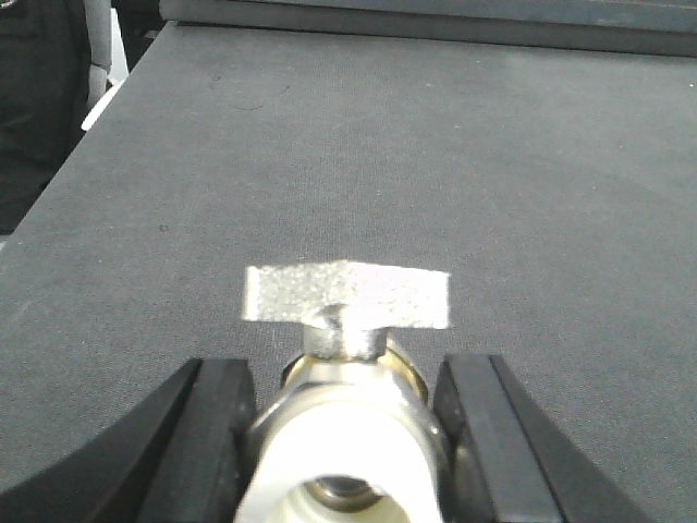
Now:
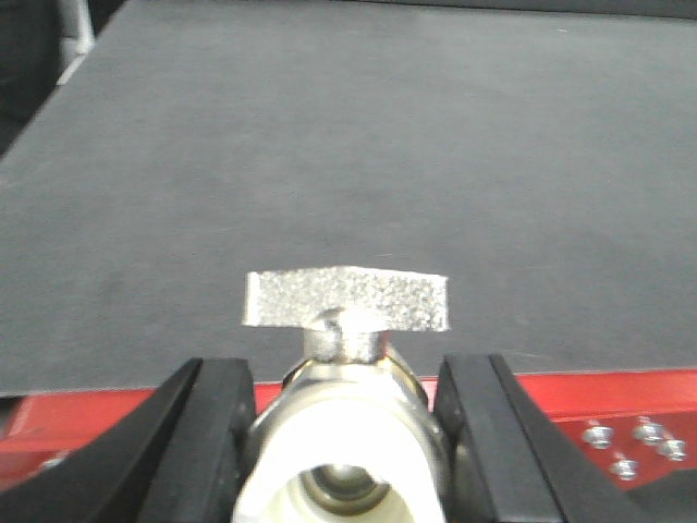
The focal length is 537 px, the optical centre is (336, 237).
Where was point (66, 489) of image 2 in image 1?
on the gripper
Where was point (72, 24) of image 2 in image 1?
[102, 51]
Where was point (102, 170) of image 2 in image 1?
[110, 287]
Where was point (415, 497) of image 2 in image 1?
moved
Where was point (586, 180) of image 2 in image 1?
out of view
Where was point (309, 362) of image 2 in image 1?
moved
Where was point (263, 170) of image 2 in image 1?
hidden
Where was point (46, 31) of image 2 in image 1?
[72, 60]
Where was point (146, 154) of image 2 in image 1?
[167, 261]
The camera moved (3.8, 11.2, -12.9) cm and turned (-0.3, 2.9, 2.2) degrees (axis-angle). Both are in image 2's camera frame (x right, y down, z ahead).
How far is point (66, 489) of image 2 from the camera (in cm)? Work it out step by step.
Same point in image 1: it moves with the camera, so can't triangulate
Estimated depth ≈ 7.3 cm
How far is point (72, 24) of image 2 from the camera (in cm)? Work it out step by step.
Same point in image 1: (102, 51)
Lens distortion: small
Corrected for the turn = (102, 51) rotated by (0.3, -2.9, -2.2) degrees = (61, 53)
Shift in y = 53 − 24 = 29 px
Pixels from centre = 53 − 237 = -184 px
Depth = (focal length × move down − pixels from centre × move ahead) / shift = (537 × 11.2 − (-184) × (-12.9)) / 29 = (6014.4 − 2373.6) / 29 = 3640.8 / 29 = 125.5 cm
